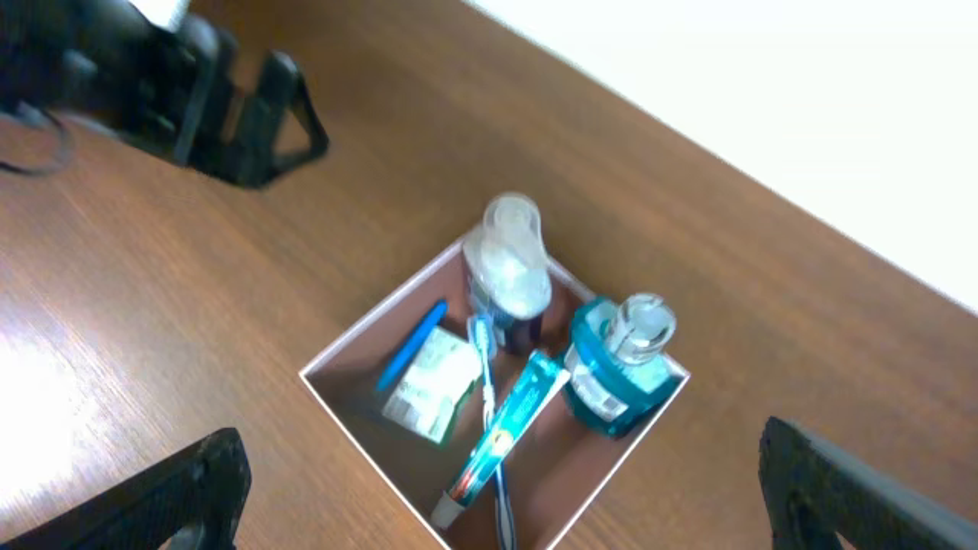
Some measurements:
The teal toothpaste tube at x=544, y=376 is located 11.5 inches from the end effector's fingertips.
The left/right gap between the gripper fingers and the blue-and-white toothbrush at x=480, y=321 measures 0.2 inches to the left.
The blue-and-white toothbrush at x=480, y=321 lies ahead of the gripper tips, along the gripper axis, by 10.9 inches.
The Euclidean distance from the gripper fingertips to the teal bottle at x=622, y=379 is 9.1 inches.
